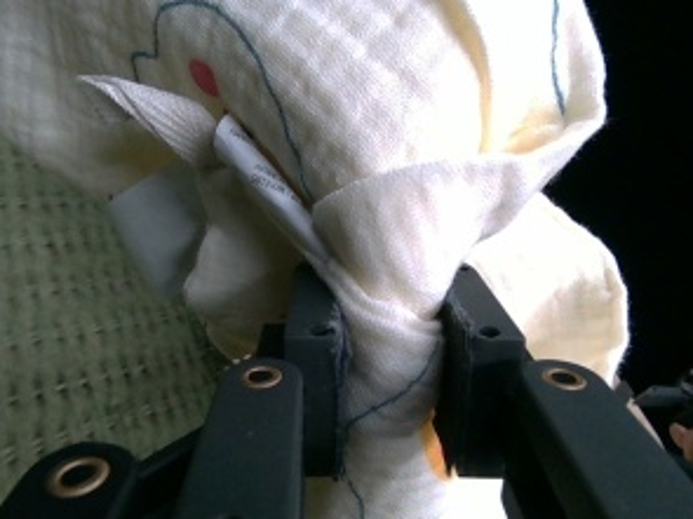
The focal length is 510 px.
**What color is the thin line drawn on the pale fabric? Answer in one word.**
Blue

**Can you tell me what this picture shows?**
A black robotic gripper is pinching a bunched-up, cream-colored cloth with printed markings, above a green textured surface.

**Identify whichever of the cloth at pixel (x=391, y=336) and the point at (x=71, y=191) lies farther from the camera.**
The point at (x=71, y=191)

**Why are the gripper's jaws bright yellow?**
They aren't; the jaws are black.

